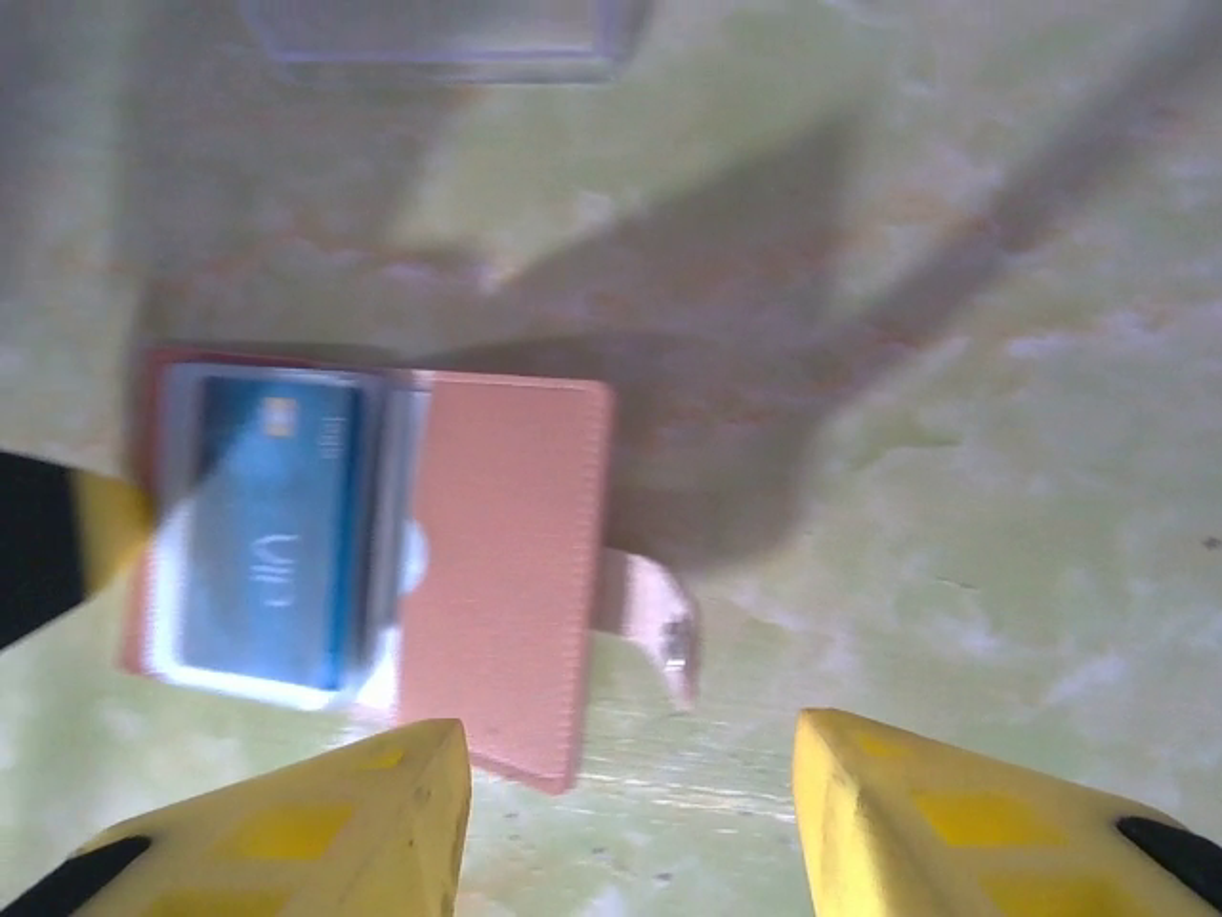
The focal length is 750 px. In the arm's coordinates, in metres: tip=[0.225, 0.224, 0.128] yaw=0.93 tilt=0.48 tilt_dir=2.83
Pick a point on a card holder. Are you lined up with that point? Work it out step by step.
Card holder: pixel (499, 574)
Going straight down, the gripper lands at: (699, 596)
Offset right in the picture ≈ -0.052 m
Offset up in the picture ≈ 0.009 m
Picture right, in the arm's axes = (cos(yaw), sin(yaw)) = (cos(0.93), sin(0.93)) = (0.598, 0.802)
Picture up, in the arm's axes = (-sin(yaw), cos(yaw)) = (-0.802, 0.598)
Move = offset right × picture right + offset up × picture up = -0.052 × (0.598, 0.802) + 0.009 × (-0.802, 0.598) = (-0.038, -0.036) m
Goal = tip + move = (0.225, 0.224) + (-0.038, -0.036) = (0.187, 0.188) m
Length of the move = √((-0.038)² + (-0.036)²) = 0.052 m
Lined up (within 0.02 m)? 0.052 ≥ 0.02, so no
